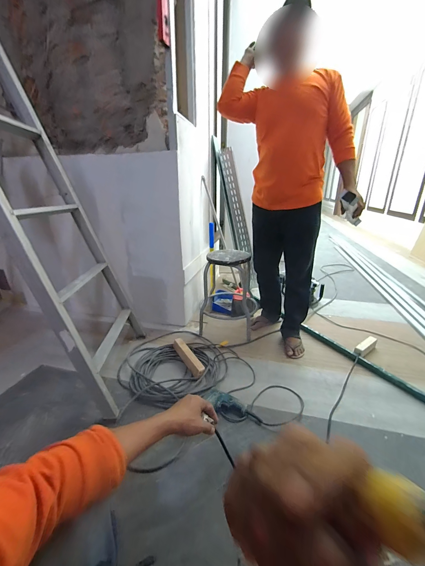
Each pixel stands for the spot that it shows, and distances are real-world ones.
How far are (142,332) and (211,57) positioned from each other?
72.19 inches

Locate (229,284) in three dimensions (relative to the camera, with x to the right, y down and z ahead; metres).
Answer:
(0.150, 0.013, 2.164)

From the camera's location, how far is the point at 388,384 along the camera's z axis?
1094mm

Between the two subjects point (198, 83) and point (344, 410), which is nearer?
point (344, 410)

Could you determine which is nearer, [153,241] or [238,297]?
[153,241]

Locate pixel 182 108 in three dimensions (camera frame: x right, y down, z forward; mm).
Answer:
(-177, -1034, 1443)

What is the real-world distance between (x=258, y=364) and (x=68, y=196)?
3.887ft

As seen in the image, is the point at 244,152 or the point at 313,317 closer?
the point at 313,317

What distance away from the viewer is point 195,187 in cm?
152.1

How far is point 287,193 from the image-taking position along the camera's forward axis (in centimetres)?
119.9

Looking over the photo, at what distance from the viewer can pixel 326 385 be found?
43.79 inches

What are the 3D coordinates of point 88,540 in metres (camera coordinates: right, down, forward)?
(-0.167, 0.347, 0.329)

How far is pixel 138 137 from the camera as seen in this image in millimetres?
1375

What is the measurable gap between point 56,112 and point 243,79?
1152mm

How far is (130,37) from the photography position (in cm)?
125.5

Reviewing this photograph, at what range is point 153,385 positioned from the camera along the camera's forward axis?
1.05 metres

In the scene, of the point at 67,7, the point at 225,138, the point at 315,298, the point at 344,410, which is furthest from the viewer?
the point at 225,138

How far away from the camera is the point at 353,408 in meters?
1.00

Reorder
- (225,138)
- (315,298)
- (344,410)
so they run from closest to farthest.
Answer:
(344,410)
(315,298)
(225,138)

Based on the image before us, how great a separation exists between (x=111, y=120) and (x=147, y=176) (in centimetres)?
44.7

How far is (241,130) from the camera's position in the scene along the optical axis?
2461 mm

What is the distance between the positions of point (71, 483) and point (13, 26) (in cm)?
204.7

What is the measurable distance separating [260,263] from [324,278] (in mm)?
1279
